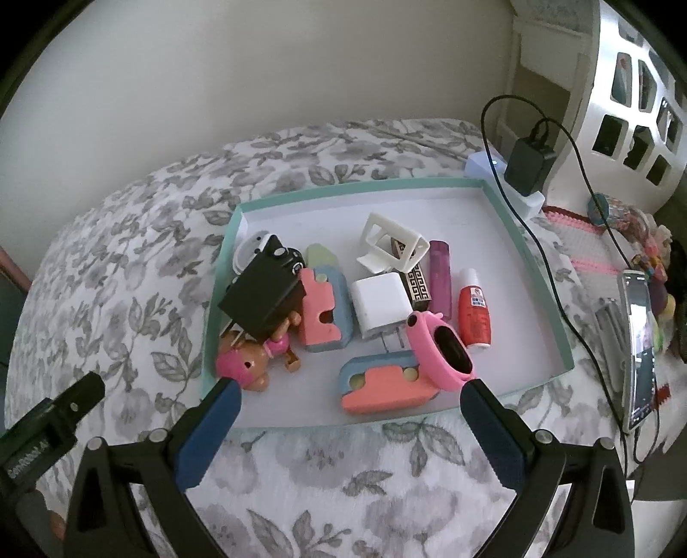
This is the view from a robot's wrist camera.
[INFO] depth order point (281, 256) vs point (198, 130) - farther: Point (198, 130)
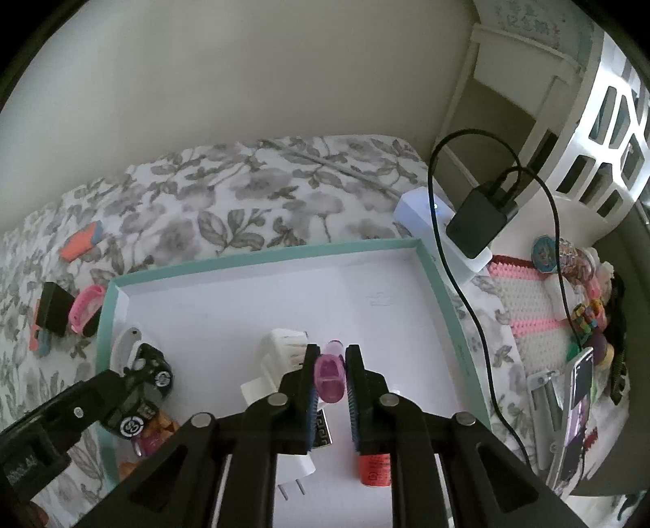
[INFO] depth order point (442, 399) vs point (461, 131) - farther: Point (442, 399)
